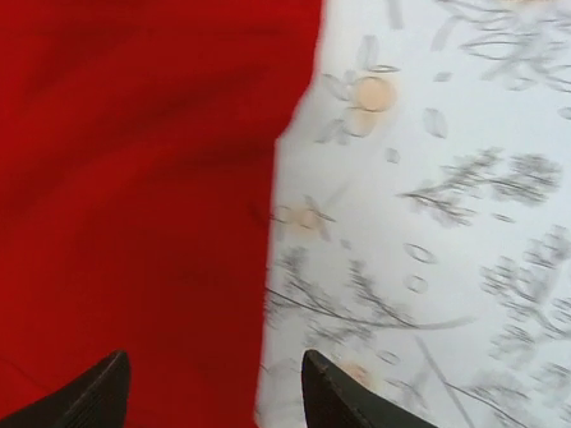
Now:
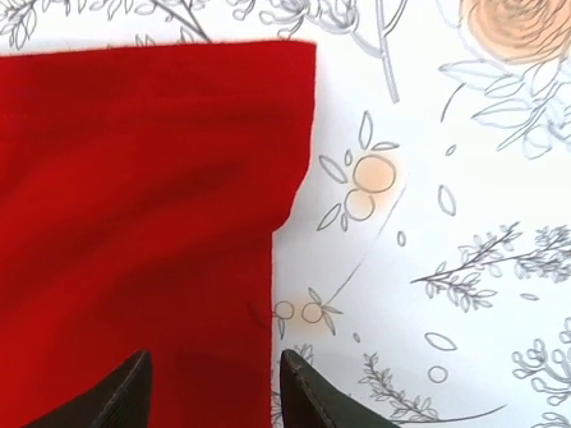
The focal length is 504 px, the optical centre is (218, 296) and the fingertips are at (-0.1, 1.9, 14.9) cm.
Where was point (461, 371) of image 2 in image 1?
[438, 282]
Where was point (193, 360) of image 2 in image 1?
[198, 254]
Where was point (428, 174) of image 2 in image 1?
[423, 98]
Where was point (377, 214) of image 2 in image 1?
[373, 131]
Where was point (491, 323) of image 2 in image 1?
[467, 240]
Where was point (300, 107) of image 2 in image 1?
[307, 29]
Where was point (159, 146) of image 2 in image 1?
[182, 55]
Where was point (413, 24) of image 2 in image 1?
out of view
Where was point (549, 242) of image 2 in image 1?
[527, 169]
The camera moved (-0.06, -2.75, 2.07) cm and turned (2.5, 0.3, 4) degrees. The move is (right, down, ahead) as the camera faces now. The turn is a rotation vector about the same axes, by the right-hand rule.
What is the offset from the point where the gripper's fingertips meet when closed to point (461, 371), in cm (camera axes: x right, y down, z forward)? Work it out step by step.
In image 1: (438, 282)
Lens distortion: small
With the camera's turn undone = (438, 282) rotated by (-2.5, -0.3, -4) degrees = (434, 289)
Disparity in y = 289 - 371 = -82 px
Pixels from centre = 289 - 296 = -7 px
Depth = (focal length * move down - pixels from centre * move ahead) / disparity = (504 * (-2.75) - (-7) * 2.07) / (-82) = (-1386 - (-14.49)) / (-82) = -1371.51 / (-82) = 16.7 cm
Right of the camera = (x - centre x) * depth / focal length = (461 - 218) * 16.7 / 504 = 8.1 cm
Down from the camera = (y - centre y) * depth / focal length = (371 - 296) * 16.7 / 504 = 2.5 cm
Offset = (right, down, depth) - fingertips = (8.1, 2.5, 16.7) - (-0.1, 1.9, 14.9) = (8.2, 0.6, 1.8) cm
Is that point where the fingertips would close? no
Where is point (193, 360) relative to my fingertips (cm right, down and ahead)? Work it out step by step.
In image 1: (198, 254)
Lens distortion: small
With the camera's turn undone = (198, 254) rotated by (-2.5, -0.3, -4) degrees = (193, 278)
Disparity in y = 278 - 360 = -82 px
Pixels from centre = 278 - 296 = -18 px
Depth = (focal length * move down - pixels from centre * move ahead) / disparity = (504 * (-2.75) - (-18) * 2.07) / (-82) = (-1386 - (-37.26)) / (-82) = -1348.74 / (-82) = 16.4 cm
Right of the camera = (x - centre x) * depth / focal length = (193 - 218) * 16.4 / 504 = -0.8 cm
Down from the camera = (y - centre y) * depth / focal length = (360 - 296) * 16.4 / 504 = 2.1 cm
Offset = (right, down, depth) - fingertips = (-0.8, 2.1, 16.4) - (-0.1, 1.9, 14.9) = (-0.7, 0.2, 1.5) cm
Is that point where the fingertips would close? maybe
